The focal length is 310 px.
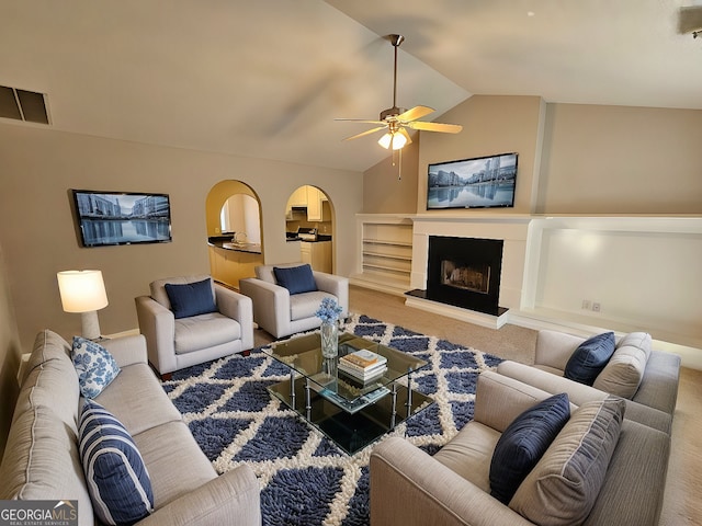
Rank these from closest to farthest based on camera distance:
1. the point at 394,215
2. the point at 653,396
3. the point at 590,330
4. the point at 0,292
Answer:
the point at 653,396
the point at 0,292
the point at 590,330
the point at 394,215

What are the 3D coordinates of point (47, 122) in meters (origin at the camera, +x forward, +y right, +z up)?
(3.01, -2.90, 1.35)

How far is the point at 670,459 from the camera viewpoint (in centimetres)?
190

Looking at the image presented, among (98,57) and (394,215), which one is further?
(394,215)

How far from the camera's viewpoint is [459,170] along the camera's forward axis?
4.47m

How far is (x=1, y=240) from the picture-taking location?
9.86 feet

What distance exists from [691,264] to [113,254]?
240 inches

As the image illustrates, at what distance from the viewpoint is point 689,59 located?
213 cm

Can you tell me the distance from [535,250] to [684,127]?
1.74m

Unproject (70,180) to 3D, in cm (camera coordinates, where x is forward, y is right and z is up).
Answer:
(327, -291, 86)

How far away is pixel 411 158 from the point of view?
18.0ft

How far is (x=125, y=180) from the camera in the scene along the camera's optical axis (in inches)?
142

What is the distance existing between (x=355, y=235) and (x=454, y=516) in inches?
220

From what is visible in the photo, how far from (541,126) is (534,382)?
11.1 ft

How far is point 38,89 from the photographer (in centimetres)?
263

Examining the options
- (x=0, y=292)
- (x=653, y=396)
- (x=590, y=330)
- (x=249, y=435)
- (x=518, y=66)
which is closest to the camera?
(x=653, y=396)

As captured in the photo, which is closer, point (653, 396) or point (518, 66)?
point (653, 396)

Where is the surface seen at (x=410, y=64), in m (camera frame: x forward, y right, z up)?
(3.32, 0.63, 2.10)

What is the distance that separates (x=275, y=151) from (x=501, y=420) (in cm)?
432

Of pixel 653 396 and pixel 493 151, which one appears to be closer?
pixel 653 396

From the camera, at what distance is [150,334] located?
8.91 ft

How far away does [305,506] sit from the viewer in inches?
61.9

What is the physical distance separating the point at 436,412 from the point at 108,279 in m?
3.76
